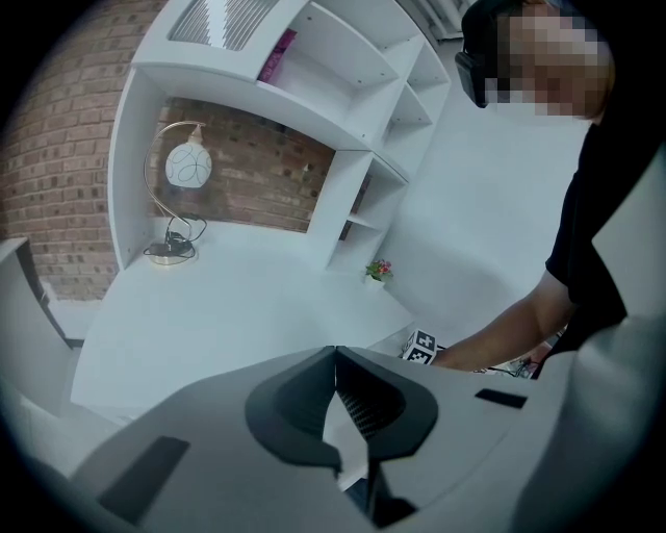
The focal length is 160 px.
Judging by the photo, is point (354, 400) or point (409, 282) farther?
point (409, 282)

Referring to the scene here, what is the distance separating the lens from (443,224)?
27.64 inches

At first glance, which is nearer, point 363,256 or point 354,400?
point 354,400

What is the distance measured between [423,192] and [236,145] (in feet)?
3.103

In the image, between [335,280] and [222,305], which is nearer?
[222,305]

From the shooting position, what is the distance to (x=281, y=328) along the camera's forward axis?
0.361m

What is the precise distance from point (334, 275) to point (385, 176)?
0.535 meters

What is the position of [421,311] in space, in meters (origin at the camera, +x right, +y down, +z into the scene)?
(0.489, 0.251, 0.786)

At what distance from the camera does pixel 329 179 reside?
25.85 inches

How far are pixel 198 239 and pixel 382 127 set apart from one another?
81.6cm

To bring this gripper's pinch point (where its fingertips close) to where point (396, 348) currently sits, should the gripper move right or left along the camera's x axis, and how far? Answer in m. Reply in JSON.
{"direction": "right", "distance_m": 0.264}

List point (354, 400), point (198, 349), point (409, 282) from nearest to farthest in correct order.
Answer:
point (354, 400)
point (198, 349)
point (409, 282)

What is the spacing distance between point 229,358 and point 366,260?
743 millimetres

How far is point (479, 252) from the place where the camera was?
57.6 cm

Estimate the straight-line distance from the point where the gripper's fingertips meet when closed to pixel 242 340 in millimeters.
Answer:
291

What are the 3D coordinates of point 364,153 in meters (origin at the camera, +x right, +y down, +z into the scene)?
(0.114, -0.416, 0.499)

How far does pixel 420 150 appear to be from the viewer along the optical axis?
58.8 cm

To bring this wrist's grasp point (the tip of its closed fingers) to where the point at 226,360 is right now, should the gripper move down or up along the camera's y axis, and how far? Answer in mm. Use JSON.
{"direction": "down", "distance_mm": 127}

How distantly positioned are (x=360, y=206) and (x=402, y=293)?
0.565 meters

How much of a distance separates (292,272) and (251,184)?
1.422 ft

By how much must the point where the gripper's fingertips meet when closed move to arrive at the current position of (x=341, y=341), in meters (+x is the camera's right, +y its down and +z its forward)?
(0.014, 0.147, 0.283)

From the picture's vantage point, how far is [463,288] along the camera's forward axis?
63.0 centimetres

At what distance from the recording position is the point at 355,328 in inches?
17.95

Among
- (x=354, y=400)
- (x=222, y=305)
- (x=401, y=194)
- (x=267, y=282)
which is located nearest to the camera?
(x=354, y=400)

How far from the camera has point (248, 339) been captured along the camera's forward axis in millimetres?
298

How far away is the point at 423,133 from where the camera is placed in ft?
1.842

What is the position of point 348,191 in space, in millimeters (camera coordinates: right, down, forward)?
(55, -292, 570)
